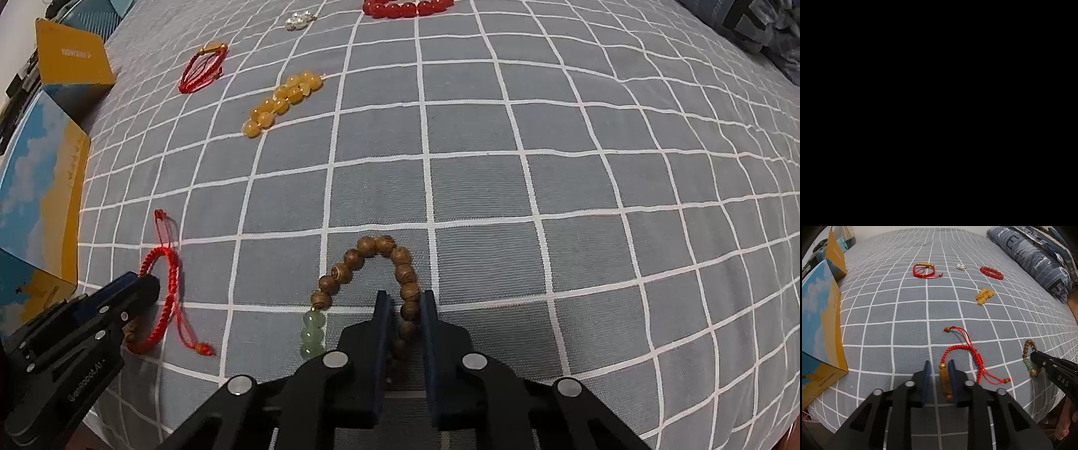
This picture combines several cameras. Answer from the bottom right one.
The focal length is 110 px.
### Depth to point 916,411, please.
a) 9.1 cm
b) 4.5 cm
a) 9.1 cm

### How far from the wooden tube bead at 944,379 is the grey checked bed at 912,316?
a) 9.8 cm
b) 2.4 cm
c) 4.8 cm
a) 9.8 cm

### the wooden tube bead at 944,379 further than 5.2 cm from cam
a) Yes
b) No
a) Yes

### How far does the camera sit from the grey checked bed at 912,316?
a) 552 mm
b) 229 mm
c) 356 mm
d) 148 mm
d) 148 mm

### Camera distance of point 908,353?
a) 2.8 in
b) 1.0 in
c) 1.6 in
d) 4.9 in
d) 4.9 in

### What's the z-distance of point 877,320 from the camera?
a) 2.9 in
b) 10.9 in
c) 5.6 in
c) 5.6 in

